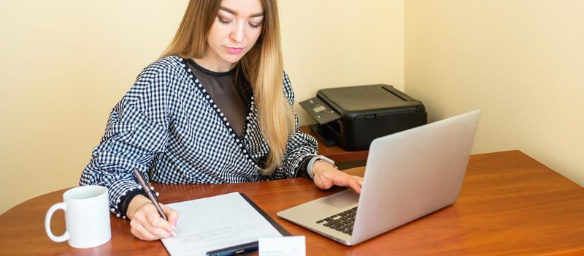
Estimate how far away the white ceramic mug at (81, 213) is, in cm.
121.4
